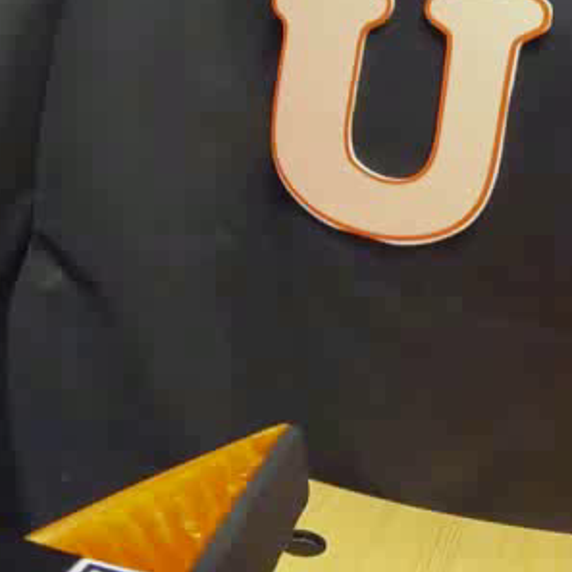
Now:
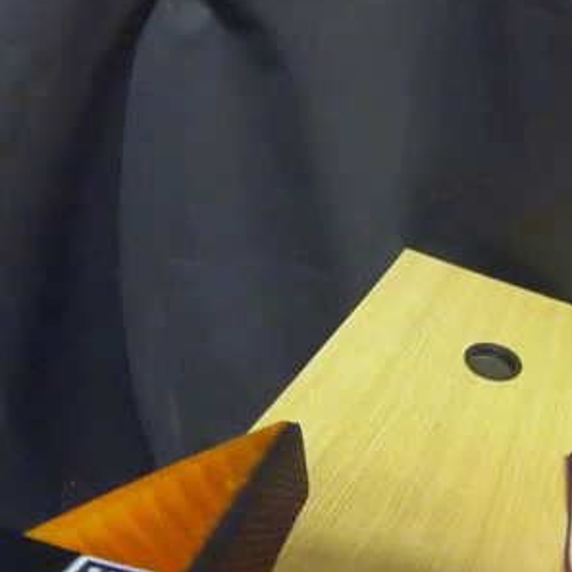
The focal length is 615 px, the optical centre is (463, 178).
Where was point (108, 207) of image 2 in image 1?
[6, 418]
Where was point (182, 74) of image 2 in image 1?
[48, 324]
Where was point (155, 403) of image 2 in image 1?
out of view
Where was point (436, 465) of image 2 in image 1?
out of view
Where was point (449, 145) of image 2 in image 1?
[260, 377]
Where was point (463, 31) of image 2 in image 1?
[253, 287]
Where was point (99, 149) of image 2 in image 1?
out of view
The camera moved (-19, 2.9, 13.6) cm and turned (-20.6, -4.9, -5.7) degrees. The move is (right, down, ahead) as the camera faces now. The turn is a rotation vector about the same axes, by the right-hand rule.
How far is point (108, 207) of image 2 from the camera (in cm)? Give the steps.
In image 1: (6, 418)
Lens distortion: too large to triangulate
Depth by eye ≈ 57.7 cm
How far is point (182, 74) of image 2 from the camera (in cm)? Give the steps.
In image 1: (48, 324)
Lens distortion: too large to triangulate
Depth by eye ≈ 56.3 cm
